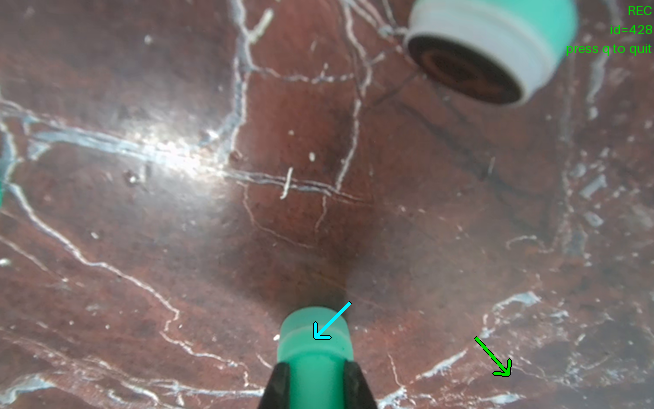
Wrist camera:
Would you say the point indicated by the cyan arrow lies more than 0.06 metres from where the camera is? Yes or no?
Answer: yes
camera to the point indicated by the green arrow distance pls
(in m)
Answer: 0.132 metres
